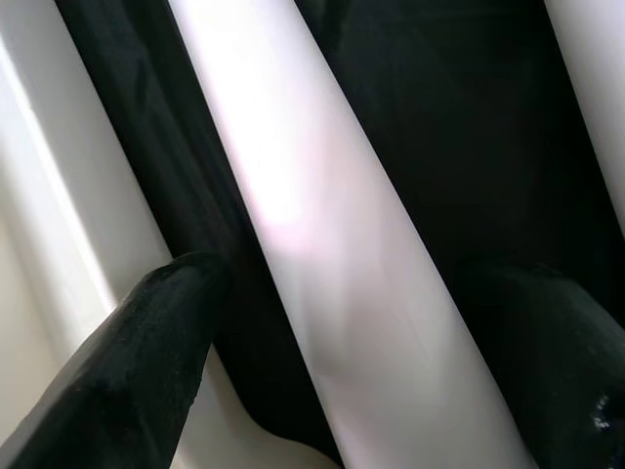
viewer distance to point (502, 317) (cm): 8.0
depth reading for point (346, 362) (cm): 7.5
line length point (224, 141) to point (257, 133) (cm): 1.0
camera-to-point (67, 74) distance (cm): 10.5
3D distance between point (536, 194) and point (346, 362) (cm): 6.4
